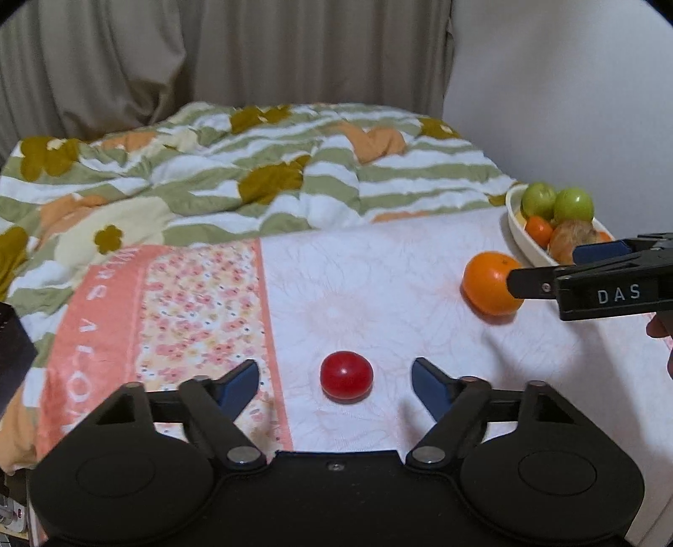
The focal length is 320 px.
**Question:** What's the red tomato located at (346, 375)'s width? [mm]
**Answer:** Around 34 millimetres

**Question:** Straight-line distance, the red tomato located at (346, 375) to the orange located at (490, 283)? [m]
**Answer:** Around 0.13 metres

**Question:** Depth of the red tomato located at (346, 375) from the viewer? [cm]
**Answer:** Around 18 centimetres

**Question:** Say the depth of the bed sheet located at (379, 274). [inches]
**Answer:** Around 11 inches

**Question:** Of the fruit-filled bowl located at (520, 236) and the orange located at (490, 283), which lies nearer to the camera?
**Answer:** The orange

